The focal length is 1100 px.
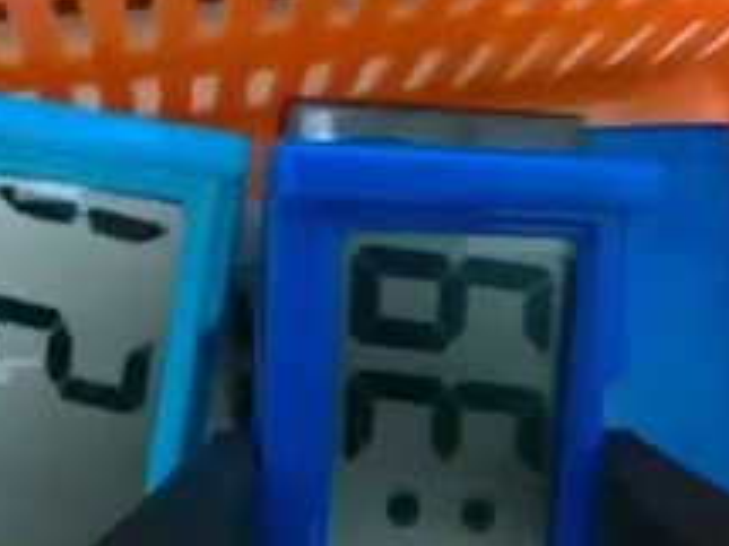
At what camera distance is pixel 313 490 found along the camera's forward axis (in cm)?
10.1

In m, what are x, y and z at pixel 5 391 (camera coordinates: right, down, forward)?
(-0.038, 0.013, 0.115)

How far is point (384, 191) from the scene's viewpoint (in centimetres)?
10.1

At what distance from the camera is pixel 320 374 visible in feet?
0.33

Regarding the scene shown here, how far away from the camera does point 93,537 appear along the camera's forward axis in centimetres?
11.5

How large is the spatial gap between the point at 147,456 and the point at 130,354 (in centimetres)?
1.1

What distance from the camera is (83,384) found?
0.12 m

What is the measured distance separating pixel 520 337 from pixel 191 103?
0.06m

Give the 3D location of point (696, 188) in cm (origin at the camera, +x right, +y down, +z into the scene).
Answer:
(4.7, -1.2, 15.8)

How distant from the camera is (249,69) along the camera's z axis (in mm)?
129

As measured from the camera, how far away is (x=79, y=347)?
4.58 inches

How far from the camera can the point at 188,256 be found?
11.9 cm

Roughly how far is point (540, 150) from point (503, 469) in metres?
0.03

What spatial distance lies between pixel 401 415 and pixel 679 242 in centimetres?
7.0

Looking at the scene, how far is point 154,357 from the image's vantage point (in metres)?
0.12

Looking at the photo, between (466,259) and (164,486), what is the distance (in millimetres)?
35

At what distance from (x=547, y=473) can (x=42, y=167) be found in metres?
0.06

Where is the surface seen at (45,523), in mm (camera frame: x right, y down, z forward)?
(-34, 27, 114)
